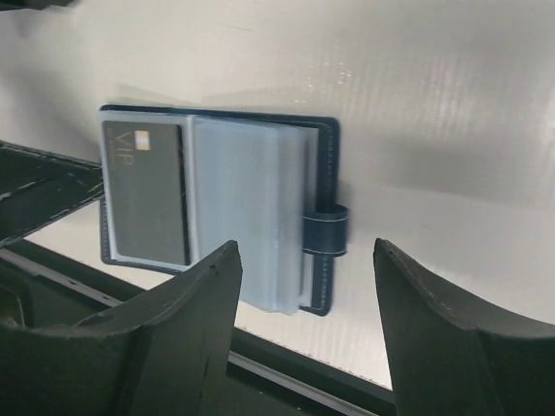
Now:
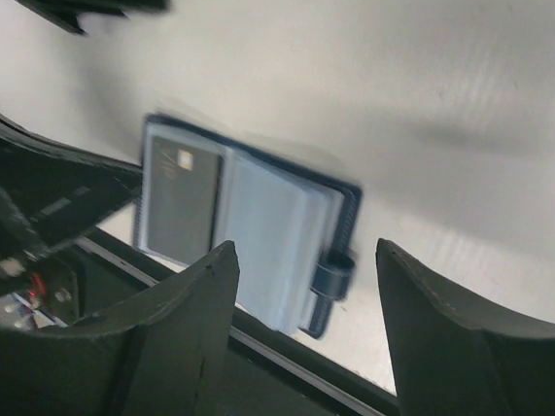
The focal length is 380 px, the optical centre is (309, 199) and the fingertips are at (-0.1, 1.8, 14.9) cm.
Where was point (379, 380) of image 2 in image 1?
[374, 376]
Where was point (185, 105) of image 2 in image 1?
[132, 88]
